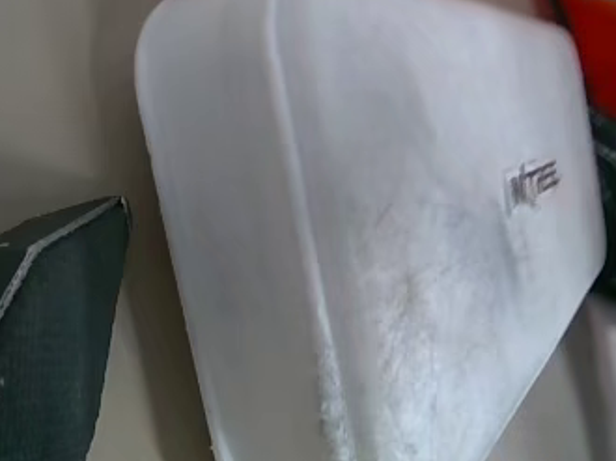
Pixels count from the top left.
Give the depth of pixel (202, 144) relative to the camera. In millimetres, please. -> About 91 millimetres.
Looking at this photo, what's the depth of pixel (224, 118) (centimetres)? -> About 8.9 centimetres.
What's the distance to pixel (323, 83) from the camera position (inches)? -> About 3.4 inches.
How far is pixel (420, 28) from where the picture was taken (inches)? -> About 4.5 inches.
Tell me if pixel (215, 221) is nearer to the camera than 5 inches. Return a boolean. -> True
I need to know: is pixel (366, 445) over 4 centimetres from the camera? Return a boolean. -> True
